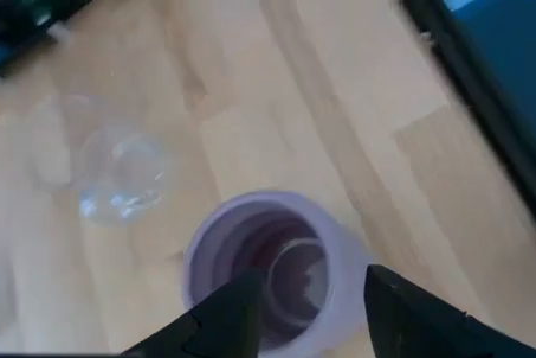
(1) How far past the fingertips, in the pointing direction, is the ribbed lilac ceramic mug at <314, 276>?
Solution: approximately 12.0 cm
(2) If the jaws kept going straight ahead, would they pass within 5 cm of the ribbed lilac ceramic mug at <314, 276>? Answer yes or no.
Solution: no
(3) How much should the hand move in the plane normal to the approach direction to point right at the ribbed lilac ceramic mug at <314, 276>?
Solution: 1.0 cm to the right / 6.3 cm down
